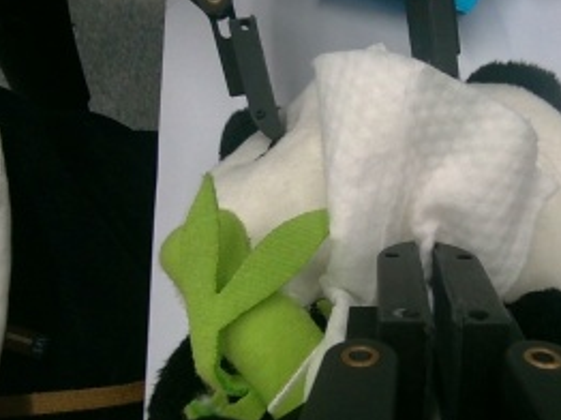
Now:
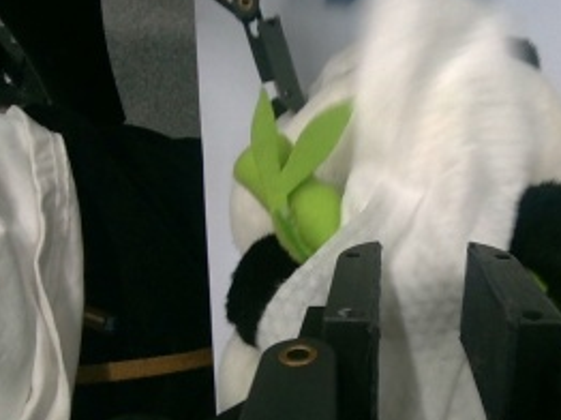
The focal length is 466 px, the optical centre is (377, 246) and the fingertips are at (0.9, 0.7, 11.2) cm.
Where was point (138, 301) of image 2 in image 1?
[73, 321]
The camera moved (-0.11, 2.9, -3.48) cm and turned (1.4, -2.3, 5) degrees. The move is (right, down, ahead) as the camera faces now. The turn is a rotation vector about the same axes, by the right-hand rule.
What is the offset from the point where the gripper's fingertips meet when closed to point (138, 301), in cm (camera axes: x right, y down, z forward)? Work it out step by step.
Same point in image 1: (73, 321)
Lens distortion: small
Corrected for the turn = (73, 321) rotated by (-1.4, 2.3, -5) degrees = (106, 356)
Shift in y = 356 − 301 = 55 px
Pixels from centre = 356 − 246 = 110 px
Depth = (focal length × move down − pixels from centre × move ahead) ÷ shift = (466 × 2.9 − 110 × (-3.48)) ÷ 55 = (1351.4 − (-382.8)) ÷ 55 = 1734.2 ÷ 55 = 31.5 cm
Right of the camera = (x − centre x) × depth ÷ focal length = (138 − 377) × 31.5 ÷ 466 = -16.2 cm
Down from the camera = (y − centre y) × depth ÷ focal length = (301 − 246) × 31.5 ÷ 466 = 3.7 cm
From the fingertips = (right, down, depth) − fingertips = (-16.2, 3.7, 31.5) − (0.9, 0.7, 11.2) = (-17.1, 3.0, 20.3) cm
Would the fingertips close on that exact spot? no
